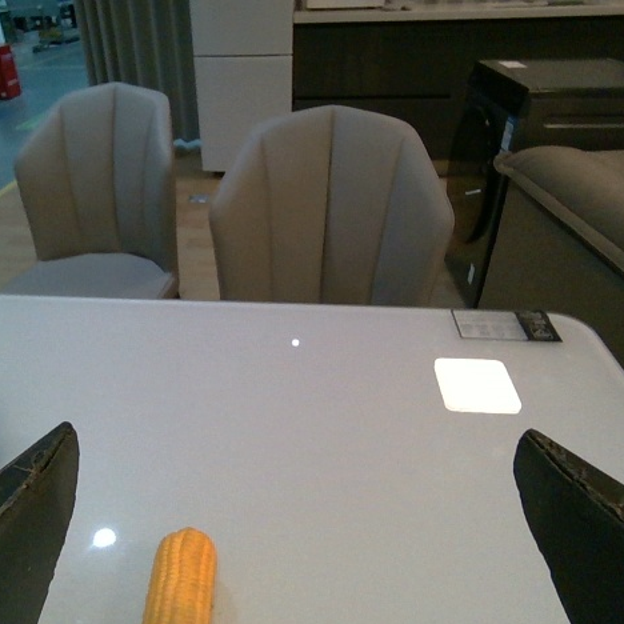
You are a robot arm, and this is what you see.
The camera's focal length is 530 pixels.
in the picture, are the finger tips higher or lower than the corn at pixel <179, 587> The finger tips are higher in the picture.
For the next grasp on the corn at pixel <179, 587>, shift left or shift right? I'd say left.
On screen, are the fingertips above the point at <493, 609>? Yes.
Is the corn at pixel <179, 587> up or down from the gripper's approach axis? It's down in the gripper's frame.
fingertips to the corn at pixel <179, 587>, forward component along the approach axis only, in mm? 155 mm ahead.
